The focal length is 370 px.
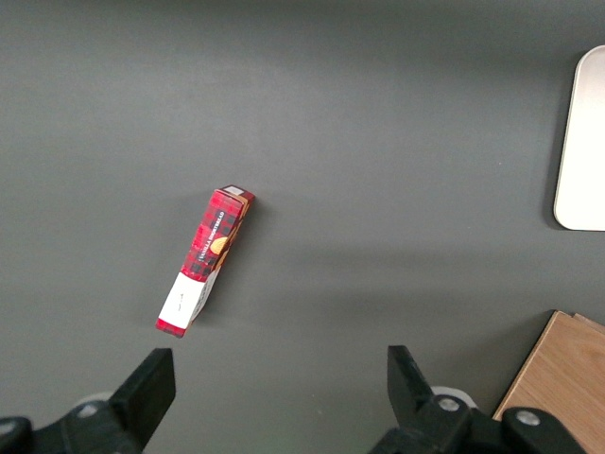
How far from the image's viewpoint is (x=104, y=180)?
54.2 centimetres

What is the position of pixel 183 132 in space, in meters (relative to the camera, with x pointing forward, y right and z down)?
(0.533, -0.178, -0.144)

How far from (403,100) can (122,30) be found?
0.409 metres

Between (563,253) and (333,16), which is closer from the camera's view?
(333,16)

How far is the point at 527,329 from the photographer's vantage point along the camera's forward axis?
0.602 metres

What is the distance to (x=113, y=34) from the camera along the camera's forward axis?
50.8cm

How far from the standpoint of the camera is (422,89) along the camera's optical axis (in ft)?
1.739

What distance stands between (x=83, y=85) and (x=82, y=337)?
388mm

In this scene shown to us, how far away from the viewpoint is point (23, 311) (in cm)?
57.5

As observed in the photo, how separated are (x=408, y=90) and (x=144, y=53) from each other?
381mm

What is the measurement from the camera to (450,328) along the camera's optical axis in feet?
1.973

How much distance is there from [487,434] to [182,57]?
0.562m

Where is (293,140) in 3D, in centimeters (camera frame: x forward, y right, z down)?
(54.0, -1.8, -13.5)

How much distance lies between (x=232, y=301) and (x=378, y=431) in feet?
1.185

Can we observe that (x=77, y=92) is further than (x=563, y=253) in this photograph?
No

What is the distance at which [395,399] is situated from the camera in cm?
12.6

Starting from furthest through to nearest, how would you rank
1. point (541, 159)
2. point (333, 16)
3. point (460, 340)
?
1. point (460, 340)
2. point (541, 159)
3. point (333, 16)

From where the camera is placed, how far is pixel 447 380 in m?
0.635

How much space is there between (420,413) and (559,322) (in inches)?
24.17

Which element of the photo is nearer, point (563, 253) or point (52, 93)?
point (52, 93)

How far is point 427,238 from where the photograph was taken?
571 millimetres

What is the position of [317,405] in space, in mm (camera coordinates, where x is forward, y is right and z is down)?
(624, 20, 297)

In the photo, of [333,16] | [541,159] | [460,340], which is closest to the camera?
[333,16]
